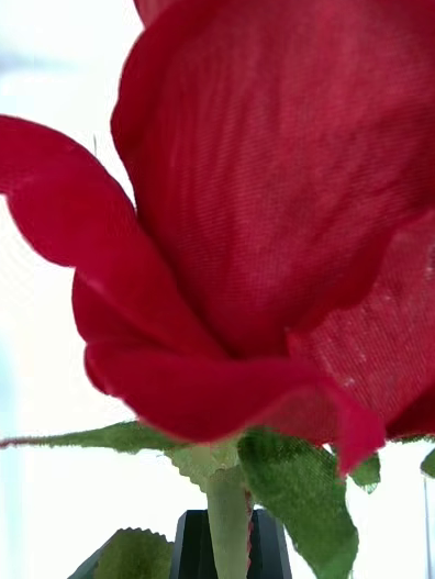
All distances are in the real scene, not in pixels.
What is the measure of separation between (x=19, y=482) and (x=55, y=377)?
0.155 ft

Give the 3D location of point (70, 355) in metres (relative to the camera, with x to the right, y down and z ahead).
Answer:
(-0.063, 0.028, 0.184)

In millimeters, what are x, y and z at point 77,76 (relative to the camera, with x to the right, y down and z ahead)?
(-60, -92, 189)

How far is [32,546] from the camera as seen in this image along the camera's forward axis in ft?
0.58

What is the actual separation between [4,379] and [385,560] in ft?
0.68

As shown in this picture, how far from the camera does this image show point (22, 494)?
0.18 metres

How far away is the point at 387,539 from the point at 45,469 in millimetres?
173

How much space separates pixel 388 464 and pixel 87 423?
0.497ft

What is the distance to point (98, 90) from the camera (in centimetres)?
19.1

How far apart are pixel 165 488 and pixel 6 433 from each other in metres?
0.07

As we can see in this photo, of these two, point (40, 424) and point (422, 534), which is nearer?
point (40, 424)

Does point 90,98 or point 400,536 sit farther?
point 400,536

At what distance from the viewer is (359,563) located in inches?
8.33

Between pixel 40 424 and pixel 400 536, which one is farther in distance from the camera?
pixel 400 536

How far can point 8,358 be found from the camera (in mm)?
179

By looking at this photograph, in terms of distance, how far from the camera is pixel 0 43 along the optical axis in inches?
7.44

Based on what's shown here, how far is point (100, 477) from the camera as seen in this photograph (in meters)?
0.19

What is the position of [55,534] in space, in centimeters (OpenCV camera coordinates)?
(-6.9, 10.5, 18.0)

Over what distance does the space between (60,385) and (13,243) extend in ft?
0.21

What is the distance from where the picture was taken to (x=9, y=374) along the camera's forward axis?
17.9cm

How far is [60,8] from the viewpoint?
0.632ft
